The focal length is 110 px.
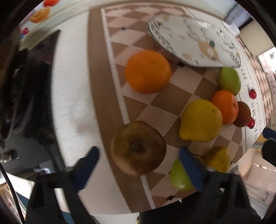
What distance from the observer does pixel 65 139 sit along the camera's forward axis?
15.2 centimetres

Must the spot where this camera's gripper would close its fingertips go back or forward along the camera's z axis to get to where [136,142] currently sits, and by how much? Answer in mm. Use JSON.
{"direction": "back", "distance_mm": 20}

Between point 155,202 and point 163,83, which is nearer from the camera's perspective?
point 163,83

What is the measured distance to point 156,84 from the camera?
0.396 ft

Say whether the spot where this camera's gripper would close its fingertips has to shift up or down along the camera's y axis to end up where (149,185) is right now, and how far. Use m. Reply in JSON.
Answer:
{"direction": "down", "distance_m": 0.083}

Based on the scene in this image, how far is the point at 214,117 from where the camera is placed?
0.104 metres

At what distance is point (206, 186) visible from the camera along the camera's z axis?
5.3 centimetres

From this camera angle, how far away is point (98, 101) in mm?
159

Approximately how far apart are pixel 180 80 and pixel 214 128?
10.3cm

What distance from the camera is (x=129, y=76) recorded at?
122 millimetres

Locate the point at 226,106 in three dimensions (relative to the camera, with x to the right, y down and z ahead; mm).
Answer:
(137, -17, 123)

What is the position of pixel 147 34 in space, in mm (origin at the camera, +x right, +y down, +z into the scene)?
(19, -176, 173)

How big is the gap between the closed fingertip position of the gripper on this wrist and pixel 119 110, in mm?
60

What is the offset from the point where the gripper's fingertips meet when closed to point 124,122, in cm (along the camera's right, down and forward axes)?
(-2.1, -2.7, 2.8)

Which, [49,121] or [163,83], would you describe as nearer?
[163,83]

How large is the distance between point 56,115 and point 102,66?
0.407 feet

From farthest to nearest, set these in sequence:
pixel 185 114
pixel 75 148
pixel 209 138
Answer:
pixel 75 148, pixel 185 114, pixel 209 138

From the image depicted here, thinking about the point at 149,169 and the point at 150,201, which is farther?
the point at 150,201

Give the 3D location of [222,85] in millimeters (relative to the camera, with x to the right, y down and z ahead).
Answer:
(155, -59, 144)

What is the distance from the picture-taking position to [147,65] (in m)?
0.117

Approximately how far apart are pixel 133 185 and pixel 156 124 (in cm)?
11.1

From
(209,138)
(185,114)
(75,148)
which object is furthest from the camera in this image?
(75,148)

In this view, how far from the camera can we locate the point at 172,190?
0.154 meters

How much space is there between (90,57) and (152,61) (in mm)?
128

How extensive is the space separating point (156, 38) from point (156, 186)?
0.259 metres

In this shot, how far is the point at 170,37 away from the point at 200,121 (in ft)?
0.594

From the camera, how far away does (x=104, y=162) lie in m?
0.152
